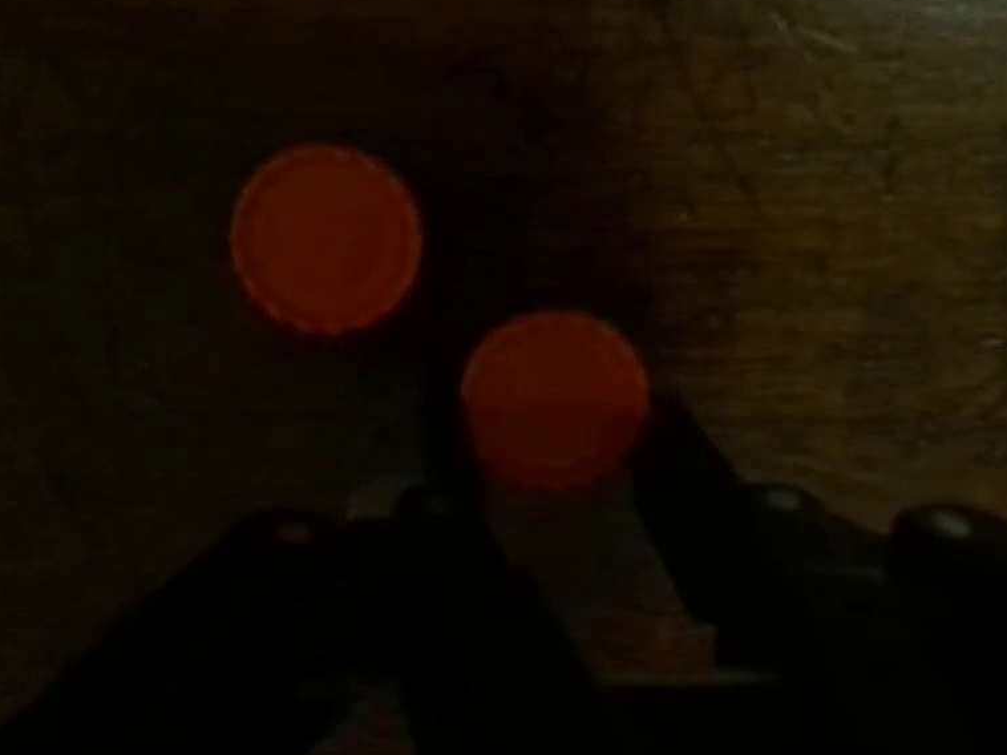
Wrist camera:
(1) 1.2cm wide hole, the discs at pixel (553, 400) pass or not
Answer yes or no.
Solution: no
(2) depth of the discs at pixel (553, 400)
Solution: roughly 15.1cm
